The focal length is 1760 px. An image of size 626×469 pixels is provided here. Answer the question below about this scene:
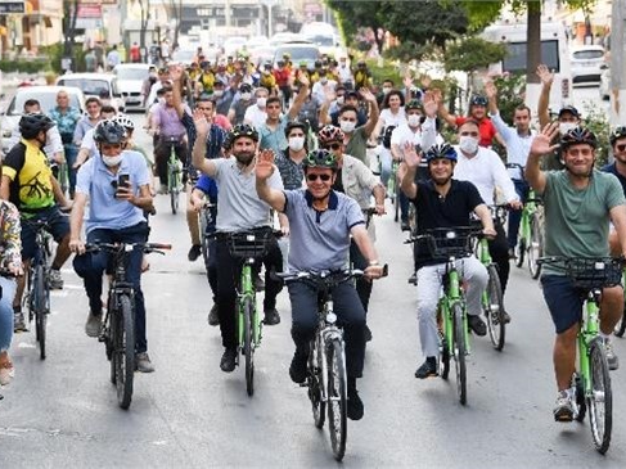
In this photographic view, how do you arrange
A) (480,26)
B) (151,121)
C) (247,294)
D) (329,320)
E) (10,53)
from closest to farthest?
(329,320) < (247,294) < (151,121) < (480,26) < (10,53)

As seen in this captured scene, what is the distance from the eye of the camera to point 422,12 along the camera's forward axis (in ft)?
176

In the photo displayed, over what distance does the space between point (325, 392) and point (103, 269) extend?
2.61 meters

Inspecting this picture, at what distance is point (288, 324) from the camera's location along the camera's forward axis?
14.8 meters

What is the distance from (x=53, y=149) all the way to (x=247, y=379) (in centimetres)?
604

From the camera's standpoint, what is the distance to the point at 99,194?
11.9 meters

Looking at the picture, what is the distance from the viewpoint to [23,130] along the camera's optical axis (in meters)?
13.6

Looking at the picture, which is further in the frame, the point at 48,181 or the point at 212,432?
the point at 48,181

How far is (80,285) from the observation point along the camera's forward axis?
17046mm

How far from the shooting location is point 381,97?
35.3 m

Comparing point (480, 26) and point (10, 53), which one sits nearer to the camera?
point (480, 26)

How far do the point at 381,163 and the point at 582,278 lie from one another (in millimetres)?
13957

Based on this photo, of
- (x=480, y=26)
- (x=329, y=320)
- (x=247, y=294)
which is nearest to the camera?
(x=329, y=320)

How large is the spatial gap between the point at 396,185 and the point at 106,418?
1169cm

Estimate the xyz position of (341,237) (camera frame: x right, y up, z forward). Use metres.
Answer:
(0.17, -0.02, 10.46)

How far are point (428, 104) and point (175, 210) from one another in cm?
750

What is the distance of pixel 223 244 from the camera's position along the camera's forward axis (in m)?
12.1

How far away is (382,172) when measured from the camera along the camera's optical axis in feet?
77.3

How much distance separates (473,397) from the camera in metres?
11.7

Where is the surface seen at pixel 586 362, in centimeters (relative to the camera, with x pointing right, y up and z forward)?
(157, -74, 1017)

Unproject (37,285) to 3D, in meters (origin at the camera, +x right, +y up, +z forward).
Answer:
(-2.02, -0.38, 12.96)

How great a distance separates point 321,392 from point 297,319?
0.45 metres

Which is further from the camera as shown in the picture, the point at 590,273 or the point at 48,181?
the point at 48,181
